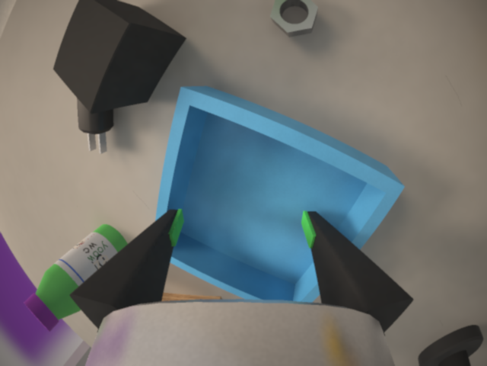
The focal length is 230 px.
What lateral offset separates the block seen at (114, 54) from the gripper's fingertips? No need to be exact.
Answer: 5cm to the left
What planar move lines the claw up with the charger, no forward motion? No need to be exact.
Answer: 9cm to the left / 5cm up
For alignment with the tray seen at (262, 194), what lateral step should the arm take? No need to be exact.
Answer: 1cm to the right
